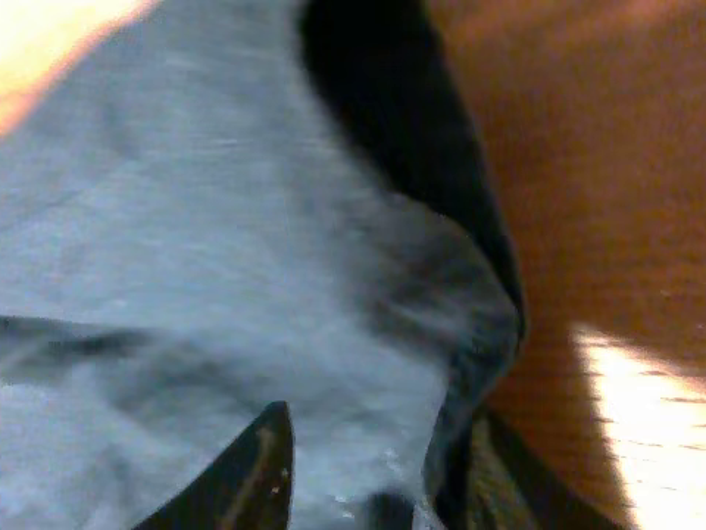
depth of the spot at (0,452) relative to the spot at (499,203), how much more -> Around 13.8 centimeters
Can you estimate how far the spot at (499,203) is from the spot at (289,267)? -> Around 6.9 centimeters
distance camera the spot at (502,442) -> Around 7.7 centimeters
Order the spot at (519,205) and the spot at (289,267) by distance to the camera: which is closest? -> The spot at (519,205)
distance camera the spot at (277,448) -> Around 8.0 centimeters
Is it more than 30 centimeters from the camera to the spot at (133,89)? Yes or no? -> No
